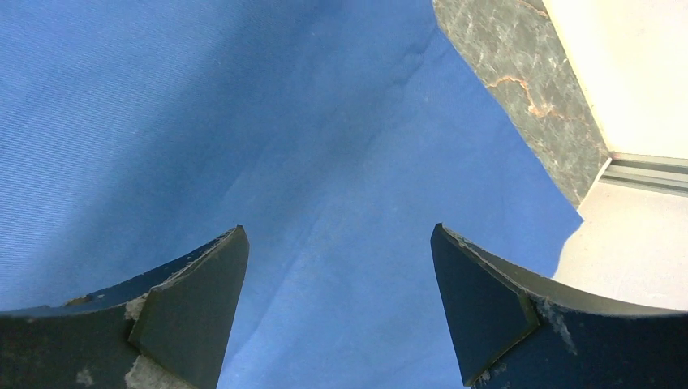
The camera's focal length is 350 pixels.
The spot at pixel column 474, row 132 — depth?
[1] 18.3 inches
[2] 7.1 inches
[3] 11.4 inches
[3] 11.4 inches
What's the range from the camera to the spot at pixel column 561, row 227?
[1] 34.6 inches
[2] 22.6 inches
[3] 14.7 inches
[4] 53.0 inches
[3] 14.7 inches
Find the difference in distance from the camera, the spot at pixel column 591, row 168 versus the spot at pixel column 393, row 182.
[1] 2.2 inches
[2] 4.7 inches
[2] 4.7 inches
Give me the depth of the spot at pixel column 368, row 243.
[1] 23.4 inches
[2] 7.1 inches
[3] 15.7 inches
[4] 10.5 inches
[4] 10.5 inches
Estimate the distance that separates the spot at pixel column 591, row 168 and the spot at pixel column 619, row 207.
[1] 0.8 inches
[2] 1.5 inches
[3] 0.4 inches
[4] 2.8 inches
[4] 2.8 inches
